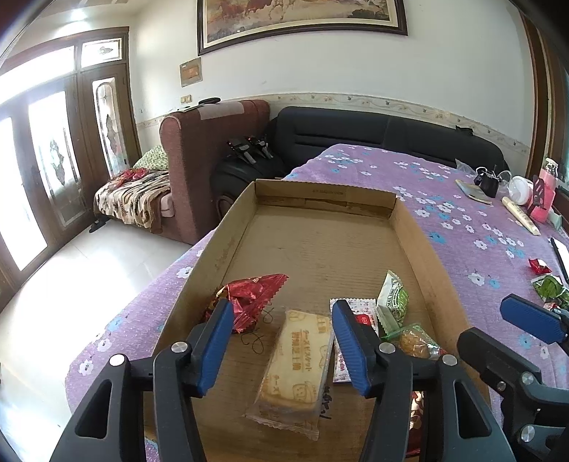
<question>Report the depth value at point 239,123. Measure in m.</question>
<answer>1.38 meters.</answer>
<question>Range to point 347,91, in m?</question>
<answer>1.44 meters.</answer>
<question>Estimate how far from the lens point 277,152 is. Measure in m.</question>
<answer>1.60 meters.</answer>
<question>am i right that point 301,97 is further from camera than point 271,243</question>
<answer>Yep.</answer>
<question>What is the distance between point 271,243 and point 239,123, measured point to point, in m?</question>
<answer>1.40 meters.</answer>
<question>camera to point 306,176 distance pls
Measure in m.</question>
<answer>0.42 meters.</answer>
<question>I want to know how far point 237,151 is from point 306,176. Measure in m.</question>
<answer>1.00 meters.</answer>
